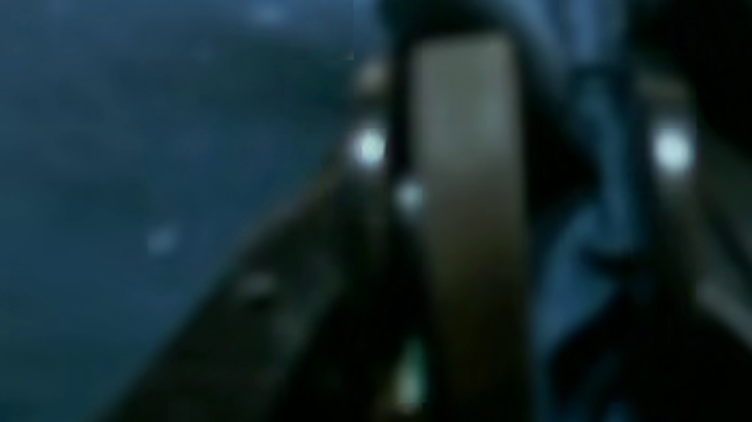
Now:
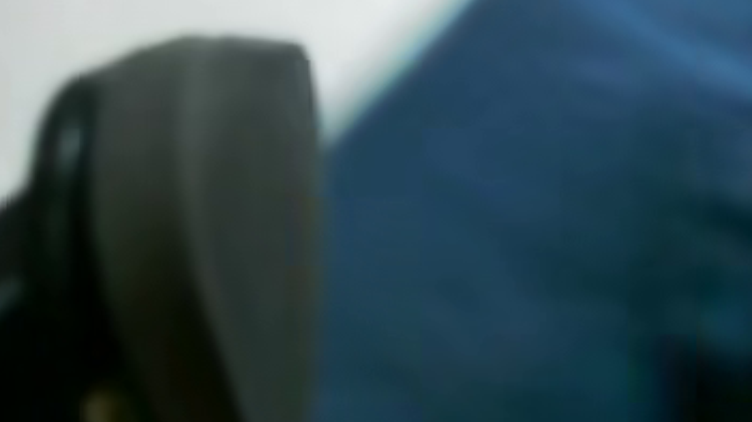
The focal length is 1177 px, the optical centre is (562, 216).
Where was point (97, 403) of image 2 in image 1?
on the gripper
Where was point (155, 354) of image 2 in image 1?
on the gripper
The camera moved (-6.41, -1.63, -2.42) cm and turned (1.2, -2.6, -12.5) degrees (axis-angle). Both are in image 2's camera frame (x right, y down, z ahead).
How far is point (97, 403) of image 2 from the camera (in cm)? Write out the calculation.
Match in image 1: it moves with the camera, so can't triangulate
Estimated depth: about 8.2 cm
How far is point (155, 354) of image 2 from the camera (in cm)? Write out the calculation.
Match in image 1: it moves with the camera, so can't triangulate
Estimated depth: about 8.0 cm
